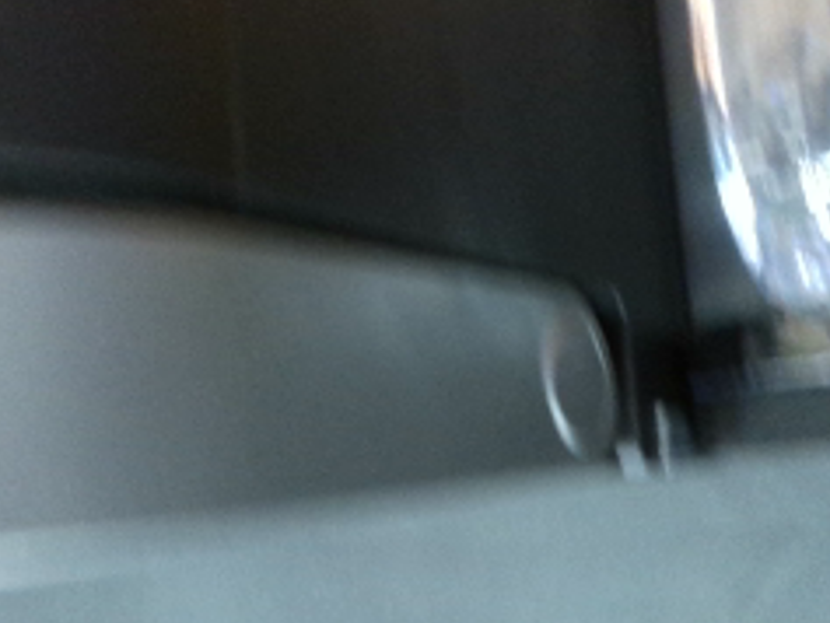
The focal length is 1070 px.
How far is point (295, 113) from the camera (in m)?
0.12
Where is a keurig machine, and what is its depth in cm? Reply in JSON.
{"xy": [232, 362], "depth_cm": 11.0}
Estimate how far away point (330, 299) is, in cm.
12.5
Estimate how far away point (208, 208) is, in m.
0.11
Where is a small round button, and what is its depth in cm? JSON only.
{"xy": [576, 383], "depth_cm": 17.7}
